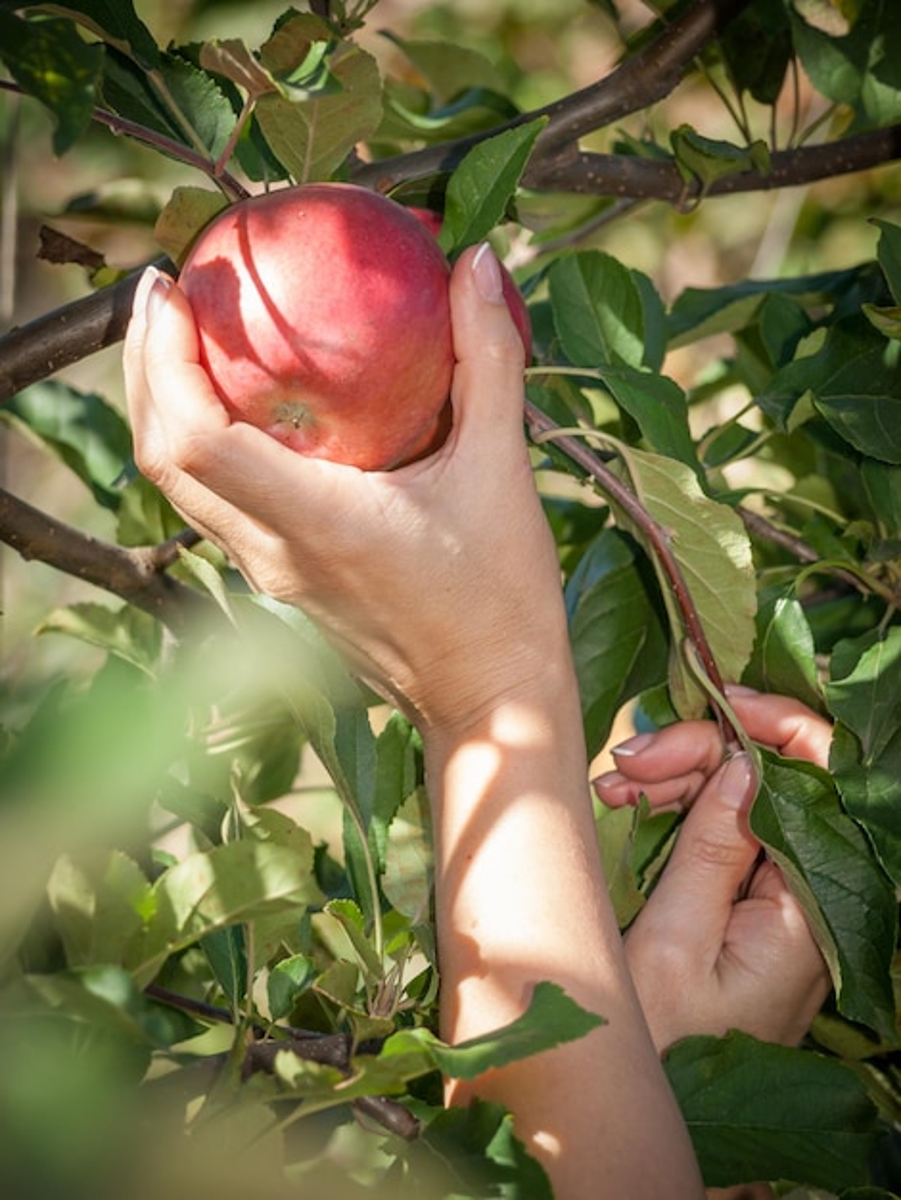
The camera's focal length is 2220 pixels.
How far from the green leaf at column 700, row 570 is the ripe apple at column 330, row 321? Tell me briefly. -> Close to 14.0 centimetres.
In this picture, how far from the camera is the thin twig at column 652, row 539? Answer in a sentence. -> The thin twig at column 652, row 539 sits about 62.1 centimetres away.
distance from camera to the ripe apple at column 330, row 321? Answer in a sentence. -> The ripe apple at column 330, row 321 sits about 54.3 centimetres away.
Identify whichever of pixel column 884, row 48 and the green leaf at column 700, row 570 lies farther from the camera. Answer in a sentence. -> I'd go with pixel column 884, row 48.
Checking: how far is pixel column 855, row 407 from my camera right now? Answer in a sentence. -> It's 68.9 centimetres away.
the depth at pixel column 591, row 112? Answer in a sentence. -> Pixel column 591, row 112 sits about 68.0 centimetres away.
